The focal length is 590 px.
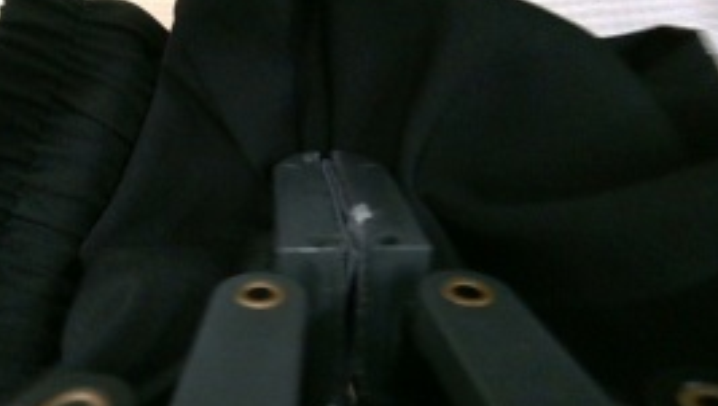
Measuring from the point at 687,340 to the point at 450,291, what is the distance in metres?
0.069

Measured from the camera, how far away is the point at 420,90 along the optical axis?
5.27 inches

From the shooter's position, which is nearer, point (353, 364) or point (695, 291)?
point (353, 364)

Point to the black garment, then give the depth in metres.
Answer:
[463,106], 0.134 metres

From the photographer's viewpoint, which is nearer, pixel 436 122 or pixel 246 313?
pixel 246 313

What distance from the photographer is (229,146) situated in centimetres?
13.5

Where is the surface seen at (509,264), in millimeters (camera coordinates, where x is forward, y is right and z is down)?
(125, 30, 12)

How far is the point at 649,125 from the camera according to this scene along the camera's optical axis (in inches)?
5.76

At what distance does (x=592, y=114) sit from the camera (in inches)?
5.69

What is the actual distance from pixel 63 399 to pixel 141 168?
7.8 centimetres

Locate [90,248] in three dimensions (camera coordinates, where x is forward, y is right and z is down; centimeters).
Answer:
(12.0, -5.8, 1.0)

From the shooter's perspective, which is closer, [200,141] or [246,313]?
[246,313]

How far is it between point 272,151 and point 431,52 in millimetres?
43

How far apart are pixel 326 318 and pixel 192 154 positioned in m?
0.065

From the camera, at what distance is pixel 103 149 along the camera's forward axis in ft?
0.455

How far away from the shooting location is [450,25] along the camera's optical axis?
5.29 inches

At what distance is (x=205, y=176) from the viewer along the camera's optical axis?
0.132 m

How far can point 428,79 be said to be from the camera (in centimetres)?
13.4
